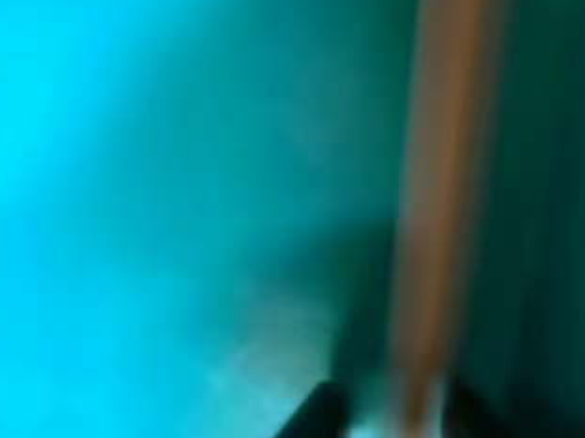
* **sensor-to-spot at pixel 25,138 distance (inches):** 4.2
* **camera-to-spot at pixel 352,192 distance (inches):** 3.6
* **distance from camera to the spot at pixel 286,27 (inches):** 3.4
* **camera range to the spot at pixel 143,232 (inches):** 4.1
* **the spot at pixel 322,290 / the spot at pixel 143,232 distance (inches):** 1.2
* **the spot at pixel 491,168 distance from viewpoint (inches):** 3.4
* **the spot at pixel 561,273 depth estimate (inches):** 3.4
